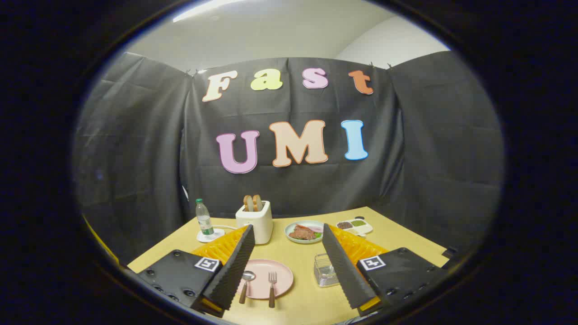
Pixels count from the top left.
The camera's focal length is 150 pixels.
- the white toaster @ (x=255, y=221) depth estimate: 52 centimetres
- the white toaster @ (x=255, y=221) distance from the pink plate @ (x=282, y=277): 27 centimetres
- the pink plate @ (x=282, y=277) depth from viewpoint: 33 centimetres
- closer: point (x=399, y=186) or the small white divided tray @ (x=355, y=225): The small white divided tray @ (x=355, y=225)
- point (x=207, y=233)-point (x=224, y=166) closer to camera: Point (x=207, y=233)
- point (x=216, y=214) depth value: 91 centimetres
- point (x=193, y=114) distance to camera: 87 centimetres
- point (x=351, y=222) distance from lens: 67 centimetres
